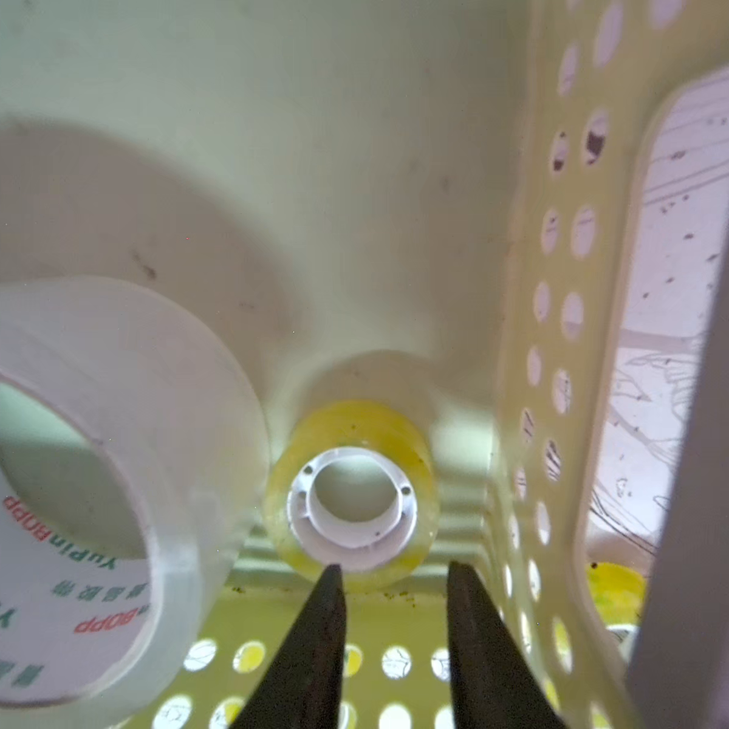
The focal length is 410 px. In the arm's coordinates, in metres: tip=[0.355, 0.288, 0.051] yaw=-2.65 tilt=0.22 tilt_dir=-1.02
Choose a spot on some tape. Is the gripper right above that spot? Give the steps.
Tape: at (350, 499)
Spot straight below the gripper: (402, 518)
Offset right in the image ~ -0.017 m
Offset up in the image ~ -0.002 m
Image right, in the arm's axes = (cos(yaw), sin(yaw)) = (cos(-2.65), sin(-2.65)) = (-0.882, -0.472)
Image up, in the arm's axes = (-sin(yaw), cos(yaw)) = (0.472, -0.882)
Move = offset right * image right + offset up * image up = -0.017 * (-0.882, -0.472) + (-0.002) * (0.472, -0.882) = (0.014, 0.010) m
Goal = tip + move = (0.355, 0.288) + (0.014, 0.010) = (0.369, 0.298) m
Distance to move = sqrt(0.014**2 + 0.010**2) = 0.017 m
Lined up (within 0.02 m)? 0.017 < 0.02, so yes
